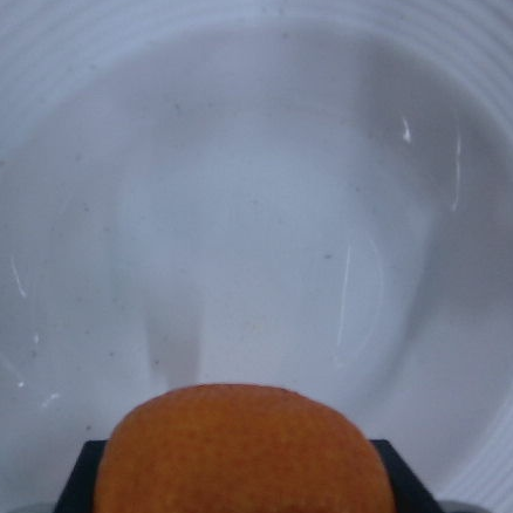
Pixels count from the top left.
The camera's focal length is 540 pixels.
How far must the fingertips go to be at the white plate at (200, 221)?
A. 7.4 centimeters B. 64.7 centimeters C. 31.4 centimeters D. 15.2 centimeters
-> A
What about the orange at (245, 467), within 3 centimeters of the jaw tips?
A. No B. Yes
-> A
